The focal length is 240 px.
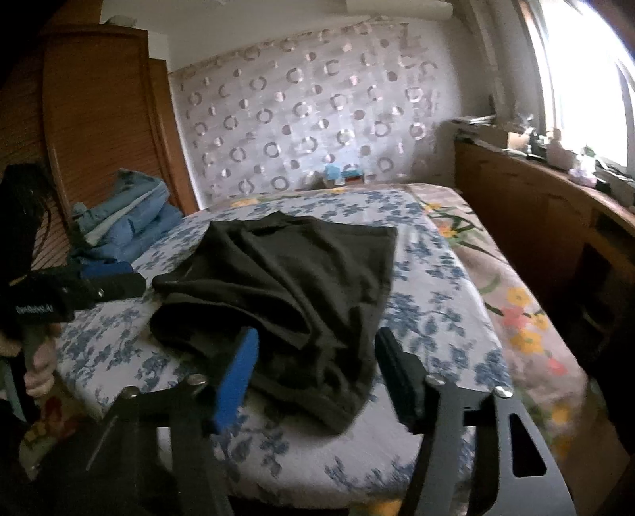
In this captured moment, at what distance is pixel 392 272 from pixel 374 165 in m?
1.906

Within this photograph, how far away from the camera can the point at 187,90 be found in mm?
1587

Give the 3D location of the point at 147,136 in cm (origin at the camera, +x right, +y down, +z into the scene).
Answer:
(-88.1, -70.7, 93.5)

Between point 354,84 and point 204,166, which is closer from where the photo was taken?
point 354,84

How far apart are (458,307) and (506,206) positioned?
1.490 m

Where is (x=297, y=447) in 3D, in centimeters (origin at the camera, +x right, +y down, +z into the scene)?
(-1.0, 10.4, 12.0)

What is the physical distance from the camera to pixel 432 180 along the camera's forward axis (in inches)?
73.57

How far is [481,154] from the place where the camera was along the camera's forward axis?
131.1cm

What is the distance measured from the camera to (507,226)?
1.191m

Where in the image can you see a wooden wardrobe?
[99,118]

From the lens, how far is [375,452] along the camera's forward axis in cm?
11.1

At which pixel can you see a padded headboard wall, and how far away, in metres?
(310, 118), 1.738 metres

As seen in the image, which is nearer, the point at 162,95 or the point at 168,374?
the point at 168,374

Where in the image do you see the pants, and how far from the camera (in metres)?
(301, 270), 0.251 metres

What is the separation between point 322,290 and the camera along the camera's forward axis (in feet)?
0.738

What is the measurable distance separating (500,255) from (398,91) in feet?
5.140

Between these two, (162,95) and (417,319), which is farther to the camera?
(162,95)

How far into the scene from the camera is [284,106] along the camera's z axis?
5.525 ft

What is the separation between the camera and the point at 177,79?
1513 millimetres

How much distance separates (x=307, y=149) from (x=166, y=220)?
5.546 feet
